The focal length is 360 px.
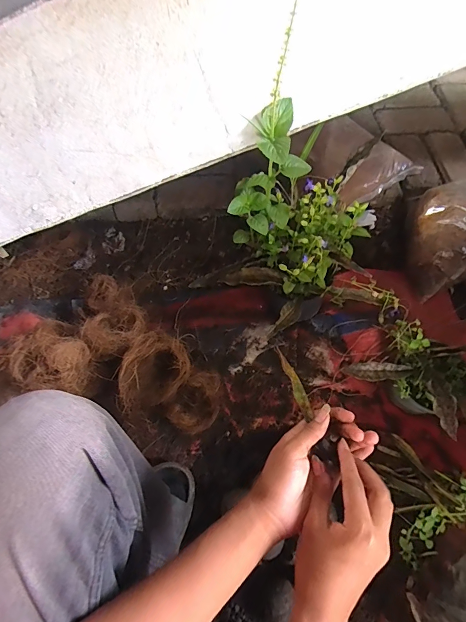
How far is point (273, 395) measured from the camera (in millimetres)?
710

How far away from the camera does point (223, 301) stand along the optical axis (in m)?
0.843

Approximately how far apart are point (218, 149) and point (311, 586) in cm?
54.3

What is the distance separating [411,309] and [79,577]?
0.730 m

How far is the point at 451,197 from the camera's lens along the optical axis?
28.92 inches

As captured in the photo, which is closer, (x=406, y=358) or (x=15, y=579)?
(x=15, y=579)

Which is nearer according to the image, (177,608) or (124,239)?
(177,608)

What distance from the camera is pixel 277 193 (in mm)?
626

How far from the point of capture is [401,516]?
1.897 feet

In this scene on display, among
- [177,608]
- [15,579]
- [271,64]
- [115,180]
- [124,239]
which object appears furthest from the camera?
[124,239]

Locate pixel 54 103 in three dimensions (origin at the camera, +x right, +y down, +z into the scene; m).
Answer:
(-0.259, -0.300, 0.514)

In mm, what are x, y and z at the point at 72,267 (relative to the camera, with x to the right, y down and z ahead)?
(-395, -108, 874)

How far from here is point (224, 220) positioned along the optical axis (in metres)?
0.937

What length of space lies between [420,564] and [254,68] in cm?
81.0

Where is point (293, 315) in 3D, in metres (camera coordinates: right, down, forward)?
(0.108, 0.008, 0.639)

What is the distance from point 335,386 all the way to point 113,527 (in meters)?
0.512

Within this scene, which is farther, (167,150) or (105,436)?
(167,150)

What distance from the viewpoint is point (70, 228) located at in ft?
2.883

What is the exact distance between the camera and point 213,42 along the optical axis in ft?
1.589

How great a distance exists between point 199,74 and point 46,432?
49.4 cm

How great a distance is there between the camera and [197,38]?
48.0 cm

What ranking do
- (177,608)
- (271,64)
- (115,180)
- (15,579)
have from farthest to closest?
(115,180) > (271,64) > (177,608) > (15,579)

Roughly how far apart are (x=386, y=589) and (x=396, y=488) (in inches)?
5.93
